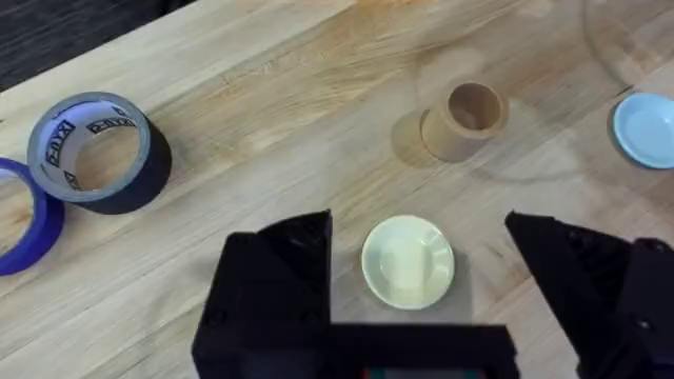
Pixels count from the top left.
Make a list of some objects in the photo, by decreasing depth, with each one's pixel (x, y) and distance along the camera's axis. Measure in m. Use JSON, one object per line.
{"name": "light blue plate", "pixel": [642, 123], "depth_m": 0.379}
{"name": "brown cup", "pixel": [470, 114], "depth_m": 0.359}
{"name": "pale yellow bowl", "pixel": [408, 262], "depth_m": 0.333}
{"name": "black tape roll", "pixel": [57, 138], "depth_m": 0.317}
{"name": "blue tape roll", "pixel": [46, 224], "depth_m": 0.311}

